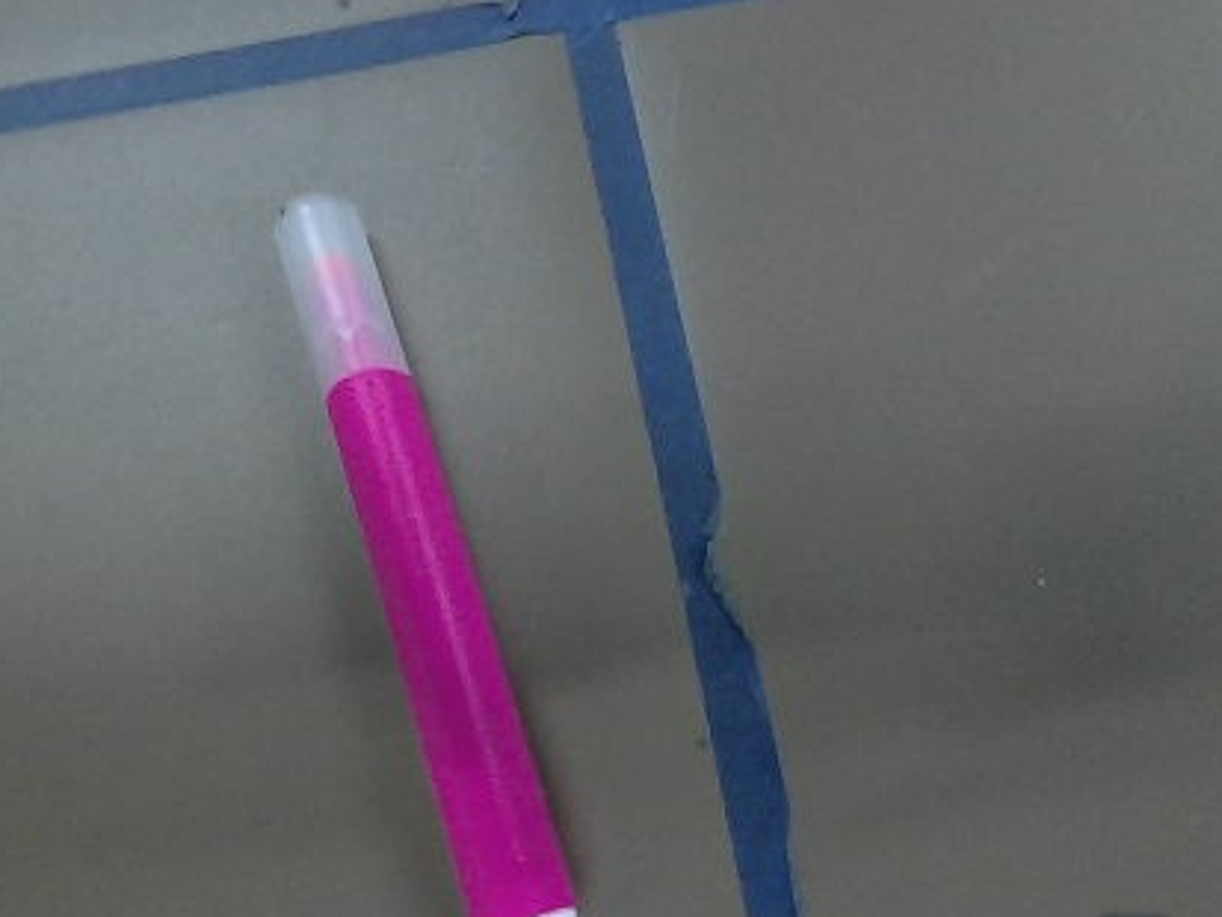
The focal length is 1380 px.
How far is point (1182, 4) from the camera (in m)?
0.255
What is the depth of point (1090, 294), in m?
0.235
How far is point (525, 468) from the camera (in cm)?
23.1
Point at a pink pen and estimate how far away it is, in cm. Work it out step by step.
Location: (433, 619)
Edges: (378, 596), (475, 568)
Size in the image = √((475 - 378)² + (596 - 568)²) = 101 px
Actual size ≈ 1.6 cm
Distance from the camera = focal length × actual size / size in the image = 1380 × 1.6 / 101 = 21.9 cm
